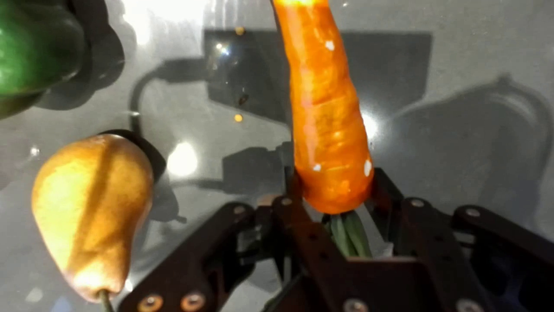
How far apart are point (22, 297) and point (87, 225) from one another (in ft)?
0.549

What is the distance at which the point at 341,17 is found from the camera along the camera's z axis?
0.696 feet

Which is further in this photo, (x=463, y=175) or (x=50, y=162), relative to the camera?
(x=463, y=175)

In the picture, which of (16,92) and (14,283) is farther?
(14,283)

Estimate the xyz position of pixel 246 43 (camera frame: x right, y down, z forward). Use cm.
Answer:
(-2.1, -7.4, 20.9)

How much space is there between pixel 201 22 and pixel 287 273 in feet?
0.538

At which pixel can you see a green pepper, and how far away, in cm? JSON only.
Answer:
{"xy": [37, 52], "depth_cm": 13.0}

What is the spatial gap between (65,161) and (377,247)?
0.248 m

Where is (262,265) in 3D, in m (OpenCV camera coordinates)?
(-0.013, 0.095, 0.275)

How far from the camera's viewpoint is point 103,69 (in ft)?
0.665

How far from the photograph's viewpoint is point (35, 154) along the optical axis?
8.50 inches

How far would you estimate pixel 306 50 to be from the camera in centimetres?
13.8

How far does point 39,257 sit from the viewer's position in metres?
0.244

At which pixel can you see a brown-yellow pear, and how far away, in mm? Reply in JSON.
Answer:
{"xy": [93, 212], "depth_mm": 161}

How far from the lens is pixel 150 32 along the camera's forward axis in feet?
0.653

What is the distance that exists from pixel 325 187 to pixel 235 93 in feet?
0.343

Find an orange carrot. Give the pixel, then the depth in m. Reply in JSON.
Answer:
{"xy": [322, 99], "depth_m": 0.141}

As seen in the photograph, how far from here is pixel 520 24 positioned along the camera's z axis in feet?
0.758

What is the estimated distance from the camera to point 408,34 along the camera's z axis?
22.3cm

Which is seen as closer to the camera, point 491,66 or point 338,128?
point 338,128
